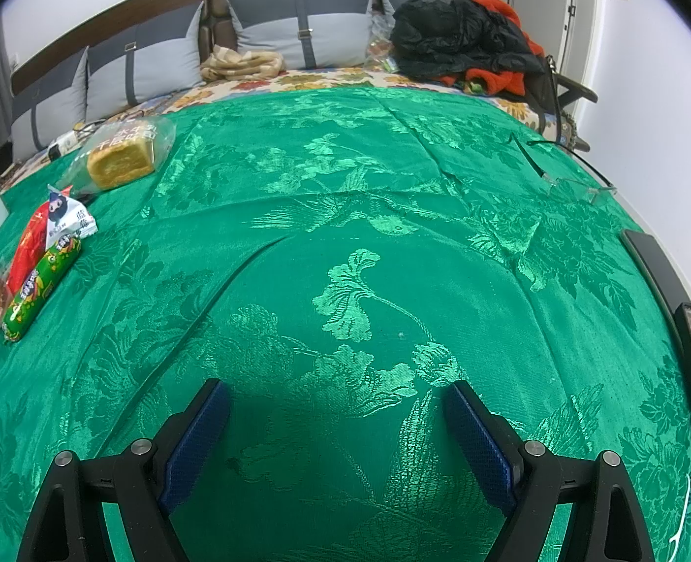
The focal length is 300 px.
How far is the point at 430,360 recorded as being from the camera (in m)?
0.125

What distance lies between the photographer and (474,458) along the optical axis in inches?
3.10

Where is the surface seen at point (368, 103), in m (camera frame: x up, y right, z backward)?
(0.243, 0.034, -0.367)

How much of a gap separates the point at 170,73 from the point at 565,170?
1.254m

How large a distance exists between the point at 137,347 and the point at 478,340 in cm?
16.6

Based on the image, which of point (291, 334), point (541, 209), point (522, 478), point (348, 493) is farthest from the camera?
point (541, 209)

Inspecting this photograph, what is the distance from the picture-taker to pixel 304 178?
8.70 inches

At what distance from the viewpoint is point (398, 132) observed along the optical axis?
0.295m

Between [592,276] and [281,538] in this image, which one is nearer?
[281,538]

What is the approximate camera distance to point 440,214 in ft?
0.640

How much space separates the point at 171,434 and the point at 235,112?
40.3 cm

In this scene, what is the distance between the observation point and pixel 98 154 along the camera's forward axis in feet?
0.669

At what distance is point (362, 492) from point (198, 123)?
0.419m

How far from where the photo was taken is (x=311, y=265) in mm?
160

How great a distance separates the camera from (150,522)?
1.49 inches

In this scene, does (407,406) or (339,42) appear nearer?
(407,406)

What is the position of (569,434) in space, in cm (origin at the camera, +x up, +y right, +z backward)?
(-6.7, 10.3, -9.8)

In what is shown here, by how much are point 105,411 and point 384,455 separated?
0.418 ft

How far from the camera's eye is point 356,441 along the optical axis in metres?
0.103

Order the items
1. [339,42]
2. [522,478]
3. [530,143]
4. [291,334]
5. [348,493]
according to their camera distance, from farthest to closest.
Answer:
[339,42], [530,143], [291,334], [348,493], [522,478]

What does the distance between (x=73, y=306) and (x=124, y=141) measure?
17.2 centimetres

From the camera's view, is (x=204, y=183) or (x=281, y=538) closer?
(x=281, y=538)

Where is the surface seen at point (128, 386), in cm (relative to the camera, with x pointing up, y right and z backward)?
(-4.7, -10.1, -11.0)
